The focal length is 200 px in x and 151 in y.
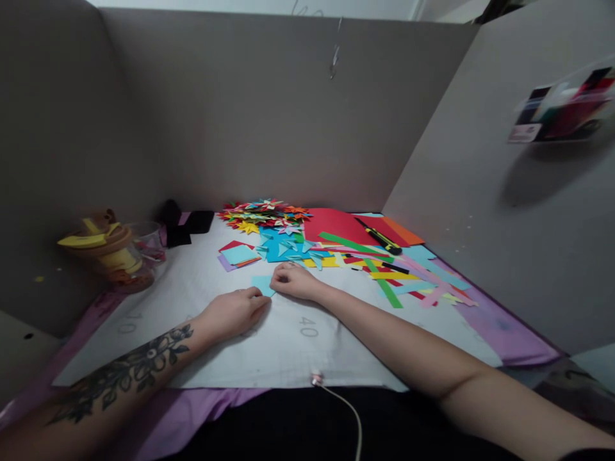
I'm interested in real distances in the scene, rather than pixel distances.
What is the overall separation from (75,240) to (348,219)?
687 millimetres

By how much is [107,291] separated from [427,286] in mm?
679

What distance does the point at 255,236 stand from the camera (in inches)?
22.67

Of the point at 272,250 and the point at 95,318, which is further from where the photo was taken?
the point at 272,250

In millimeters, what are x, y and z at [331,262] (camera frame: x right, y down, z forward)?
(55, 105, 518)

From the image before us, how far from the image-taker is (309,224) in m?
0.667

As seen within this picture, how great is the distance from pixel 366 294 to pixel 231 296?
27.6cm

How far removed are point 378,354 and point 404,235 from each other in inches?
18.48

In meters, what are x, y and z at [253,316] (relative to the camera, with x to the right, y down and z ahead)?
(-0.088, 0.189, 0.320)

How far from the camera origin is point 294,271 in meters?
0.402

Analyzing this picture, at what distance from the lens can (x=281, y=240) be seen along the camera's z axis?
0.569m

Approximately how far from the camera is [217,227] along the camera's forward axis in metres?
0.603

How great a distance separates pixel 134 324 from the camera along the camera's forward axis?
289mm

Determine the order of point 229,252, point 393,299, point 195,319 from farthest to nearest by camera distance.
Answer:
point 229,252, point 393,299, point 195,319

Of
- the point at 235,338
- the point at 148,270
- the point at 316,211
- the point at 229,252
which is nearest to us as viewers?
the point at 235,338

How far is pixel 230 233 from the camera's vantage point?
1.901 feet

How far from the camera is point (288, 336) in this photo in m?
0.324

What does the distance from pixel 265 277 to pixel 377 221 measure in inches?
20.06

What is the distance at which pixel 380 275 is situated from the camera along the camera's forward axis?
503 mm

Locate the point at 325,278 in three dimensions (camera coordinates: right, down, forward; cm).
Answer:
(3.7, 14.5, 46.8)

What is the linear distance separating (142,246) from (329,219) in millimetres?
560

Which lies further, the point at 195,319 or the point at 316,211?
the point at 316,211

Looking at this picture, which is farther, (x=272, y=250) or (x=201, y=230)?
(x=201, y=230)
